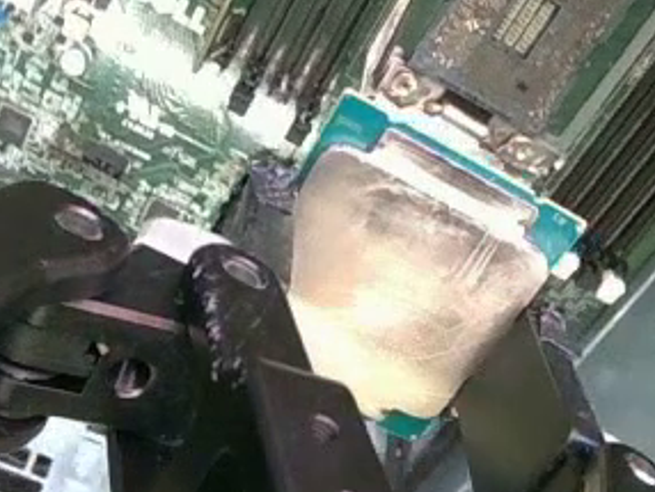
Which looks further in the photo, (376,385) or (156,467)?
(376,385)

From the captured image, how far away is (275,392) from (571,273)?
243mm

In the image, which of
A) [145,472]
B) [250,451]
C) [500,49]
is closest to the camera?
[250,451]

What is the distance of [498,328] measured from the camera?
0.150 m

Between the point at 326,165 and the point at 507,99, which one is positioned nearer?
the point at 326,165

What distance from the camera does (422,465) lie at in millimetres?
403

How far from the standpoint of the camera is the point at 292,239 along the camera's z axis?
0.142m

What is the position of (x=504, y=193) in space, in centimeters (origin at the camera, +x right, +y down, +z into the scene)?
(2.8, -0.8, 14.3)

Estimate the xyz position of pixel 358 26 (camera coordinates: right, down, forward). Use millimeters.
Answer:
(10, -68, 291)

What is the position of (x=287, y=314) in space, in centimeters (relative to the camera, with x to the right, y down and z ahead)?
(-0.5, 0.8, 11.0)

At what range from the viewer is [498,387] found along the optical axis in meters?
0.146

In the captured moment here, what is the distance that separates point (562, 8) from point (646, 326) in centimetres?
11.4

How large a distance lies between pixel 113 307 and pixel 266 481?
0.035 metres

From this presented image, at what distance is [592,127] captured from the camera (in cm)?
30.9

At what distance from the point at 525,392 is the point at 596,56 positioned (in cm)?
18.6

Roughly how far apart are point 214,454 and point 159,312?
0.024m

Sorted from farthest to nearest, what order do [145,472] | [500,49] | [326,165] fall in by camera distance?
[500,49]
[326,165]
[145,472]

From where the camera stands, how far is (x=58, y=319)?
0.098 meters

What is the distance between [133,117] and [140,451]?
0.719 ft

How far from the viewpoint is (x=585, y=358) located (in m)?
0.345

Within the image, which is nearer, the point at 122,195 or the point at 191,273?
the point at 191,273

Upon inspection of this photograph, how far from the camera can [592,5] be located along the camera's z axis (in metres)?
0.287

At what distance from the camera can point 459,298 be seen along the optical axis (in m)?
0.147
